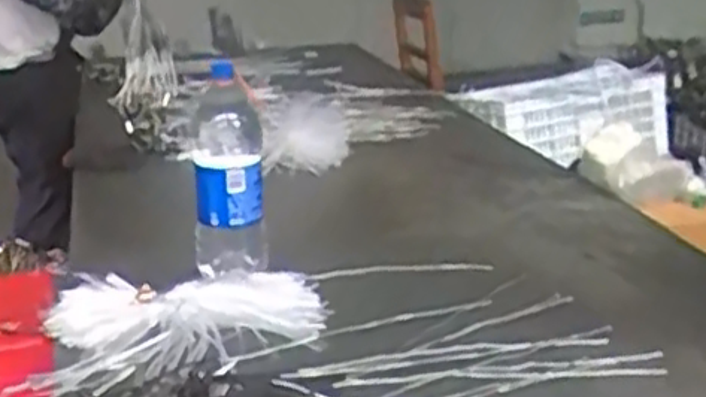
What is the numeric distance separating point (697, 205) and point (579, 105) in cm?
66.2

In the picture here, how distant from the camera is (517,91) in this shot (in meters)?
2.52

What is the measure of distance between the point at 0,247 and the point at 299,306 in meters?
1.38

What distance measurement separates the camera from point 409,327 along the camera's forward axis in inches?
48.50

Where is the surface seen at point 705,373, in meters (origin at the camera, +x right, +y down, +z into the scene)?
(0.450, 0.224, 1.173)

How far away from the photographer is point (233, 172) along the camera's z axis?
1277 millimetres

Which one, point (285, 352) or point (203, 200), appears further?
point (203, 200)

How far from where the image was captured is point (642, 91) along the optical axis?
2.43m

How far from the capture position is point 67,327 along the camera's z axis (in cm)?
117.4

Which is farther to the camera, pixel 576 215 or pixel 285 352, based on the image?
pixel 576 215

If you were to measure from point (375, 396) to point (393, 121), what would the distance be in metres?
1.39

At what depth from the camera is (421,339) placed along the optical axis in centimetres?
119.4

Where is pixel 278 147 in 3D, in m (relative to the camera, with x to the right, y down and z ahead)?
(-0.161, -0.111, 1.944)

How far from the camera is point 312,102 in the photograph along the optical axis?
212.3cm

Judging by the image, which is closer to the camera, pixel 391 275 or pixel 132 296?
pixel 132 296

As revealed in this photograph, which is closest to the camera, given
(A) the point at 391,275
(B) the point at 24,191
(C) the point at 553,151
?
(A) the point at 391,275

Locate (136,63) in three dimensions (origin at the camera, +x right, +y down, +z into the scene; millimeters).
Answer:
(-604, -377, 2500)

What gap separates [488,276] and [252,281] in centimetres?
35.1

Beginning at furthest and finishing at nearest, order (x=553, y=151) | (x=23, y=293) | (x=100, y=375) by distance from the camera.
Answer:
1. (x=553, y=151)
2. (x=23, y=293)
3. (x=100, y=375)

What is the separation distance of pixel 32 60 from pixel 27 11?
0.14 meters

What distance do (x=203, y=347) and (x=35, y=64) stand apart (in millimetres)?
1405

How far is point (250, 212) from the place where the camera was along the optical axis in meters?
1.29

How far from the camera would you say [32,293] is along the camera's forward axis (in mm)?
1567
